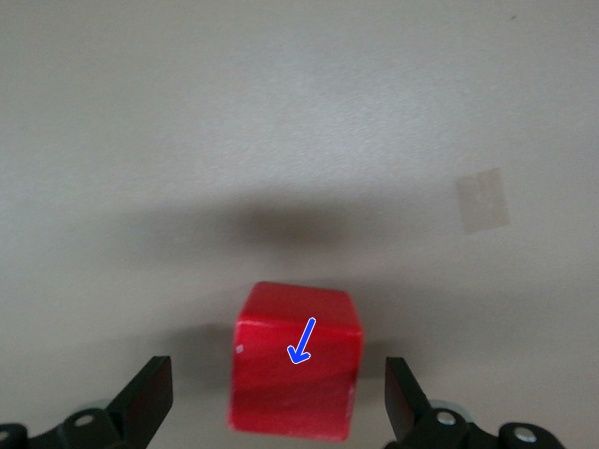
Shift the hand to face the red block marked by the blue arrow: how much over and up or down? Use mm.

right: 8, up: 12

